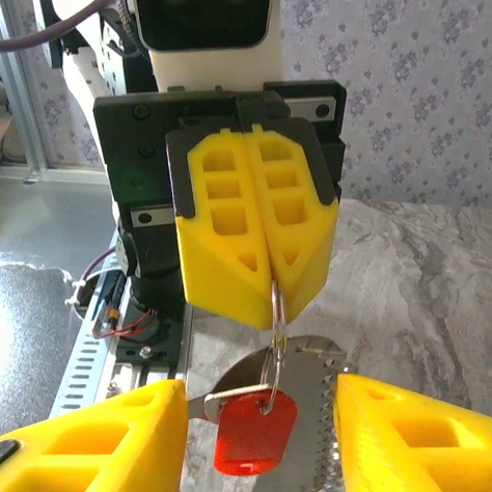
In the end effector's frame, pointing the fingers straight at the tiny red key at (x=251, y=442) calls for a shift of 2mm left and 31mm down.
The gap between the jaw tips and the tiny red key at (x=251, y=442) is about 33mm.
